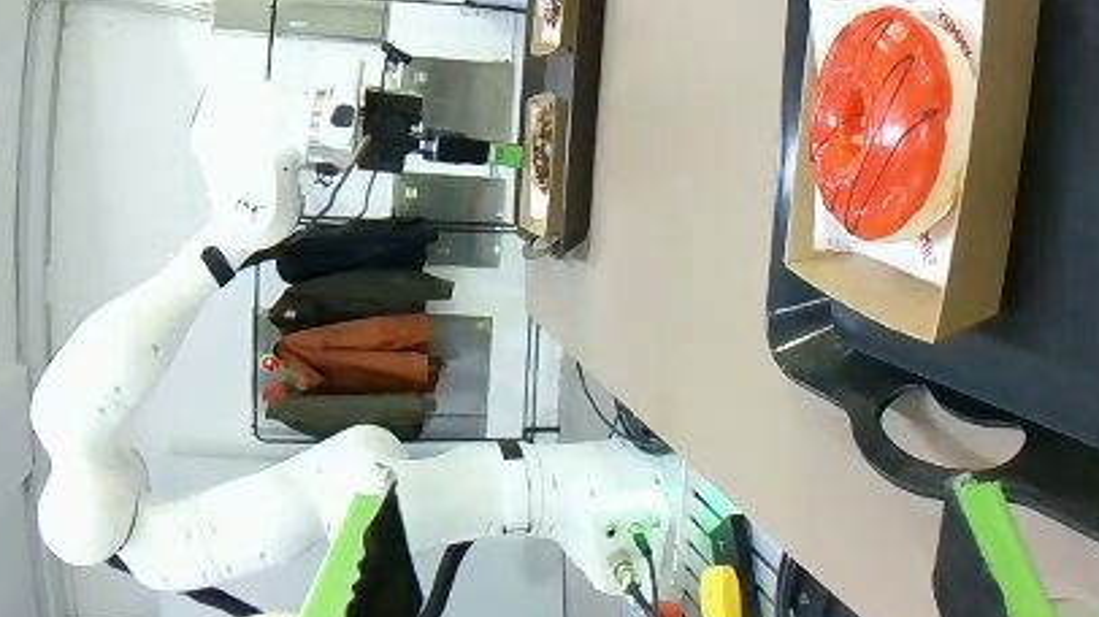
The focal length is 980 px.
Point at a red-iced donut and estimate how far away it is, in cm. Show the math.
Location: (894, 93)
Endpoints: (881, 238), (900, 11)
Apparent span = √((900 - 881)² + (238 - 11)²) = 228 px
True span ≈ 8.9 cm
Depth = focal length × true span / apparent span = 980 × 8.9 / 228 = 38.3 cm
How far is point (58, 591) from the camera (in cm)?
376.3
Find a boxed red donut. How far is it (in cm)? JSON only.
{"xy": [924, 23], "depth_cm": 35.6}
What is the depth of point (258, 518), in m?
1.035
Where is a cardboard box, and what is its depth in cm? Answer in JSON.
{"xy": [910, 307], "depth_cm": 36.2}
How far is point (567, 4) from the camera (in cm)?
93.6
